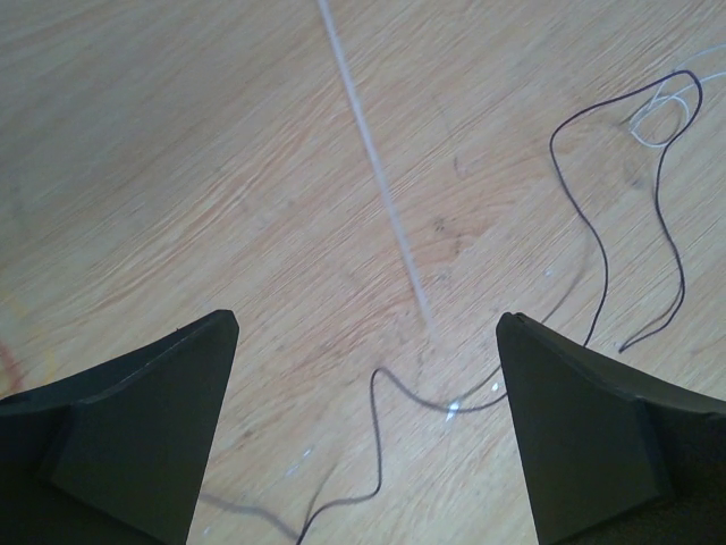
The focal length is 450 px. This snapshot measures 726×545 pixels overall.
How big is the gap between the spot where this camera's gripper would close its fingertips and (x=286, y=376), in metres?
0.157

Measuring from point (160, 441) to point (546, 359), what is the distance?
0.296 ft

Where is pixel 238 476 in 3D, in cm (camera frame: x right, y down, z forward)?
(-8.2, 13.2, 28.9)

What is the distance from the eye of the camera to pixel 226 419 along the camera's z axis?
0.286 metres

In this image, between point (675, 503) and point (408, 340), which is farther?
point (408, 340)

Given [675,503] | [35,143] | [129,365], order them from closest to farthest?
[675,503] → [129,365] → [35,143]

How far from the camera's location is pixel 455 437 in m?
0.319

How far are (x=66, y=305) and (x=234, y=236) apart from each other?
0.106m

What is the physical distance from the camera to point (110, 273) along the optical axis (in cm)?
26.7

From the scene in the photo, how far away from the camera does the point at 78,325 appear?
26.5 centimetres

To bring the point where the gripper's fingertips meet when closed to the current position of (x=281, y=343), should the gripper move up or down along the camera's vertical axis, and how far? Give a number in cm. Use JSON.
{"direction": "down", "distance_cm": 2.8}

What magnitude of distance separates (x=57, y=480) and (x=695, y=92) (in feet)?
1.473

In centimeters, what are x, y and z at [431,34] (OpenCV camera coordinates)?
(4.6, -16.3, 30.1)

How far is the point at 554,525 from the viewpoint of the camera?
103 millimetres

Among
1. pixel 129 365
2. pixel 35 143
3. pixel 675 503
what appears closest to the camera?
pixel 675 503

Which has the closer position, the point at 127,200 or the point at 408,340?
the point at 127,200

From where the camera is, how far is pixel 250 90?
27.9 centimetres

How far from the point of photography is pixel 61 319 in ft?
0.863

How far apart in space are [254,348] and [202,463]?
0.169 metres

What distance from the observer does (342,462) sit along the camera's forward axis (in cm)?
30.2

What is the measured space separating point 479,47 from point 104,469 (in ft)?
1.069

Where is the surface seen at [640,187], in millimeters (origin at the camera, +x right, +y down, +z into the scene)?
(214, -66, 340)

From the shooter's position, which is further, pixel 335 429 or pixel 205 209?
pixel 335 429

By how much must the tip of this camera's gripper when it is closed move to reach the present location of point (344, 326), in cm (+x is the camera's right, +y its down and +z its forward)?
(-0.7, 1.7, 14.9)

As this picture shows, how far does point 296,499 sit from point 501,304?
0.196 metres

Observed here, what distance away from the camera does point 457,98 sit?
0.307 meters

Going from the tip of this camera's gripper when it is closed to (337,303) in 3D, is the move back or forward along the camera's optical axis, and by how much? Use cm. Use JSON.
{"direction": "forward", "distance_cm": 14.7}
